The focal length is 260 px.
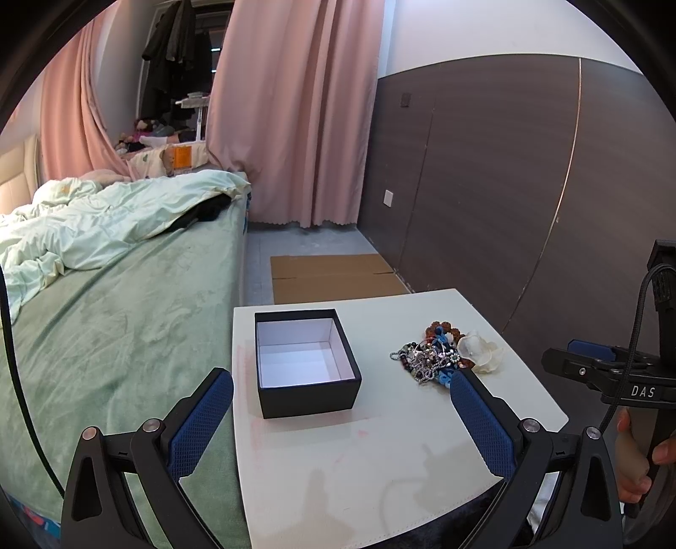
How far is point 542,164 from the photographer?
522mm

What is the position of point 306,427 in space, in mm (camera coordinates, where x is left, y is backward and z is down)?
(36, -252, 144)

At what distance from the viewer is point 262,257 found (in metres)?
1.446

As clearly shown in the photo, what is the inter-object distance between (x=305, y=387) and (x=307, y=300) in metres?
0.934

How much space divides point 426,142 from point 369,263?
0.756 meters

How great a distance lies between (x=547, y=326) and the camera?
0.578m

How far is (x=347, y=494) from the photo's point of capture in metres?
0.193

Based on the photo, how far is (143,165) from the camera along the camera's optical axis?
3.984 ft

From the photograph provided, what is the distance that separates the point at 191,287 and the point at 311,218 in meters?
1.427

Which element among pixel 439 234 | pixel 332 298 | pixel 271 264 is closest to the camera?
pixel 439 234

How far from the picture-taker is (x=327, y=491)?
0.194 meters

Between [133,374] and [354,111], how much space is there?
5.657 feet

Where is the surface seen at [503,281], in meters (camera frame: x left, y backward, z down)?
(-0.545, -0.747, -0.040)

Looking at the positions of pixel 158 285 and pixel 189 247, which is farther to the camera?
pixel 189 247

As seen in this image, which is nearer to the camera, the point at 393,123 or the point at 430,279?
the point at 430,279

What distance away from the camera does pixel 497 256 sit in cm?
76.4

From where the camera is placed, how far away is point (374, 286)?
4.310 feet

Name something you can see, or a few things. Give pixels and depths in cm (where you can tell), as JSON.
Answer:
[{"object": "bed", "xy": [105, 329]}, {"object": "dark panelled wall", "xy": [507, 189], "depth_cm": 67.7}, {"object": "open black box", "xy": [306, 363], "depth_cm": 32.6}, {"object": "white table", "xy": [380, 456], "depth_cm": 23.1}]
